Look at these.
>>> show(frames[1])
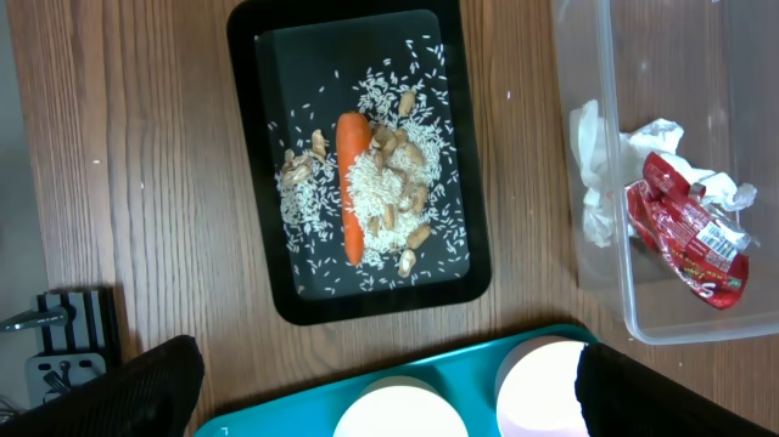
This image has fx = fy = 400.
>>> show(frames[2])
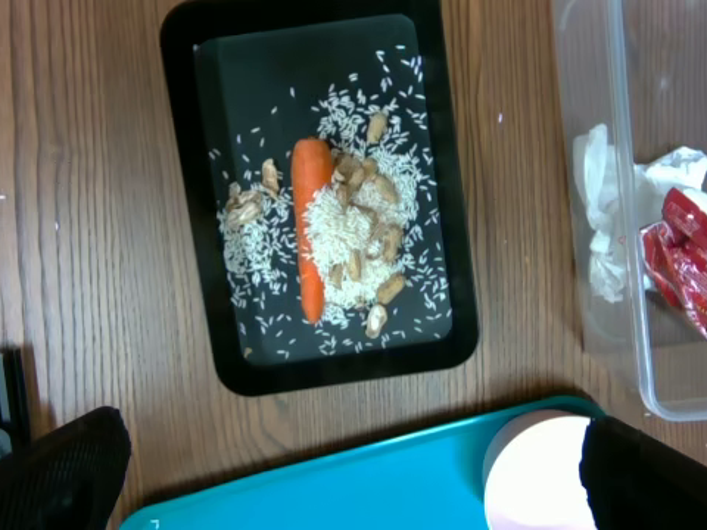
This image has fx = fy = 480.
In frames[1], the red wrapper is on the right.
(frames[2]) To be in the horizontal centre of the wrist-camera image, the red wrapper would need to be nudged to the left.
